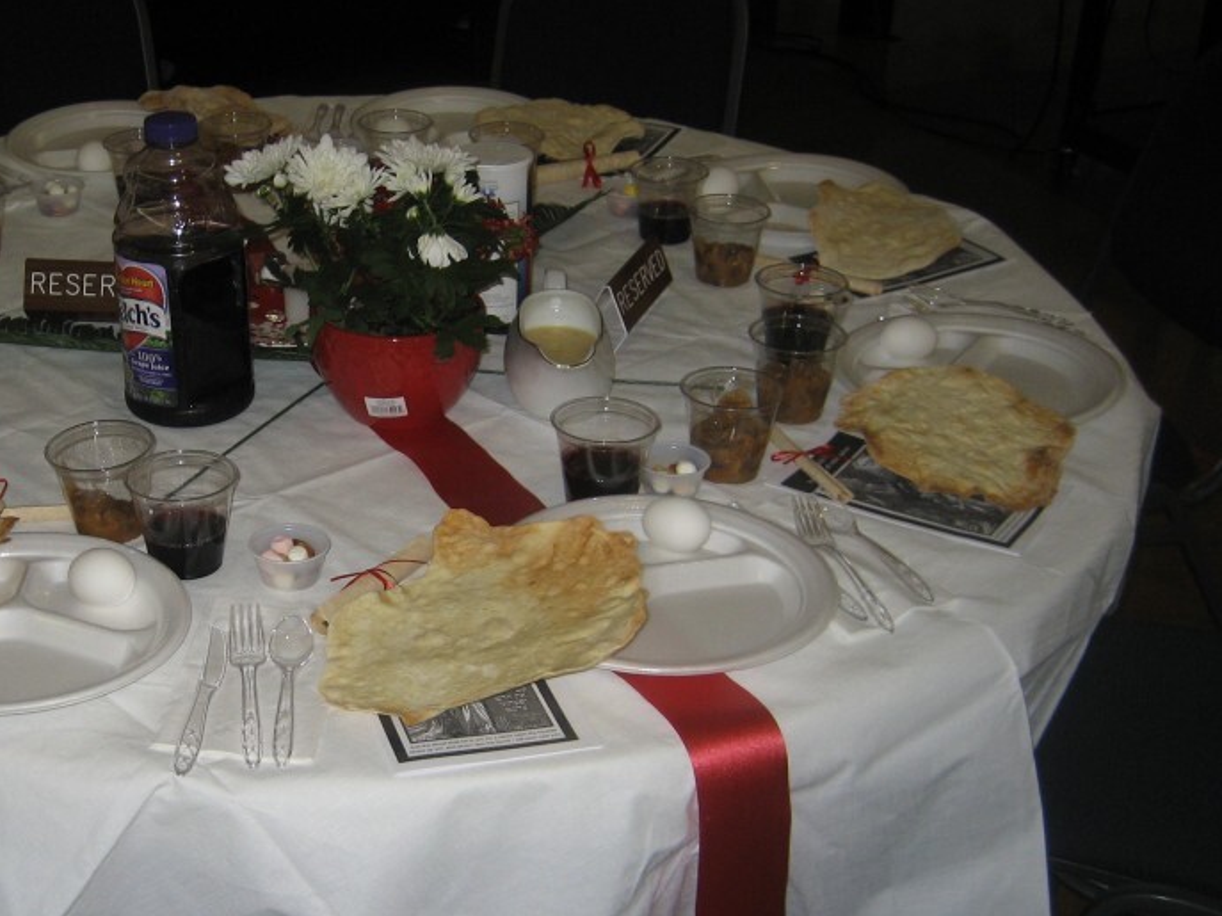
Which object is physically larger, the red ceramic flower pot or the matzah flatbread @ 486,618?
Of the matzah flatbread @ 486,618 and the red ceramic flower pot, the bigger one in real life is the matzah flatbread.
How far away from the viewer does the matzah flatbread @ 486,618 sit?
The camera's distance to the matzah flatbread @ 486,618 comes out to 1.47 m.
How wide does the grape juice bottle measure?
The grape juice bottle has a width of 0.11 m.
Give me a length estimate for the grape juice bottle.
Measured end to end, the grape juice bottle is approximately 0.26 m.
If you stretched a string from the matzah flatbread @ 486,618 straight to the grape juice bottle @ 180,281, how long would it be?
A string stretched from the matzah flatbread @ 486,618 to the grape juice bottle @ 180,281 would measure 0.41 m.
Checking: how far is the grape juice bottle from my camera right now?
The camera depth at the grape juice bottle is 1.68 m.
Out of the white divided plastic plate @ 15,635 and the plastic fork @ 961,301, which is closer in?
The white divided plastic plate @ 15,635 and the plastic fork @ 961,301 differ in depth, and the closer of them is the white divided plastic plate.
